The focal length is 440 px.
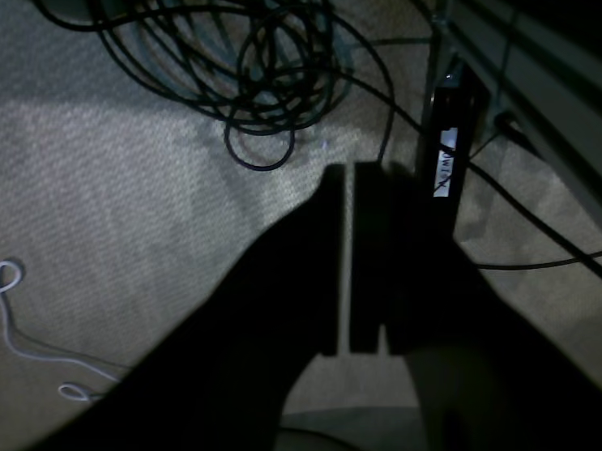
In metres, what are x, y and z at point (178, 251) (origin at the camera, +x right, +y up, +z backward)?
(-0.193, -0.042, -0.754)

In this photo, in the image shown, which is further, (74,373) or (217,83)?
(74,373)

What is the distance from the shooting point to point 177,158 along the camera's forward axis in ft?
2.176

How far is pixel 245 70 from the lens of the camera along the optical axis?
59.3 cm

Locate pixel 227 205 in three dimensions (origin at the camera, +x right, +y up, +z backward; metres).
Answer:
(-0.108, 0.031, -0.696)

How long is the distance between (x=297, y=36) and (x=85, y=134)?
12.88 inches

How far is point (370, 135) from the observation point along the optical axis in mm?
626

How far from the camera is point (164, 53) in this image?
590 millimetres

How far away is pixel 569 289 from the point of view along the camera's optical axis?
29.68 inches

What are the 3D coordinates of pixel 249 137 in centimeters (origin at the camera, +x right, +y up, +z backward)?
(-6.7, 12.3, -63.3)

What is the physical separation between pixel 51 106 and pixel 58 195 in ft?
0.468

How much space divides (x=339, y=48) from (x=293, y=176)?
0.188 metres

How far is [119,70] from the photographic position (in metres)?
0.603

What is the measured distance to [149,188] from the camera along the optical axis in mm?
697

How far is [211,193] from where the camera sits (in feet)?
2.259

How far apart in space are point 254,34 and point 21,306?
0.661m

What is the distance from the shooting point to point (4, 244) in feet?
2.610

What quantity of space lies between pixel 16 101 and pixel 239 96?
0.296 m

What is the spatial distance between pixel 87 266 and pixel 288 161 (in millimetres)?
403

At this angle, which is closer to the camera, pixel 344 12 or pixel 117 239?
pixel 344 12
